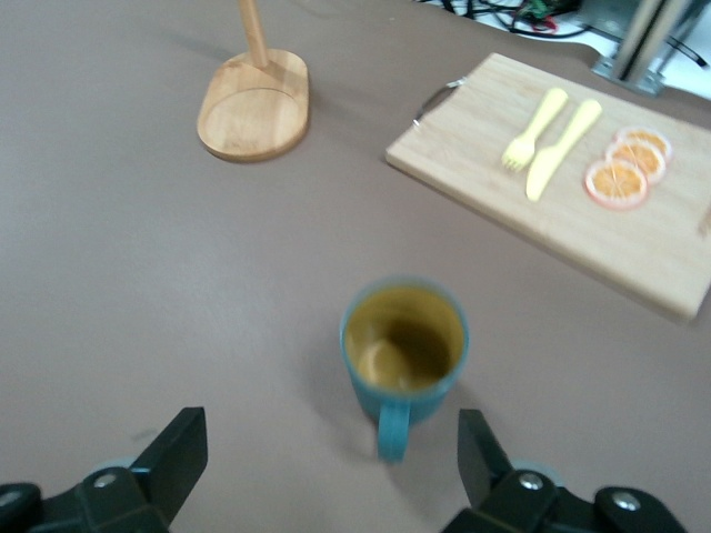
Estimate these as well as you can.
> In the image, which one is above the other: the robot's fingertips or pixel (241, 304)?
pixel (241, 304)
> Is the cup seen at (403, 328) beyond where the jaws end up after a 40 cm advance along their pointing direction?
no
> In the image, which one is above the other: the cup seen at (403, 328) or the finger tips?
the cup seen at (403, 328)
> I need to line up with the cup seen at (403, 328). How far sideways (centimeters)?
4.7 cm to the right
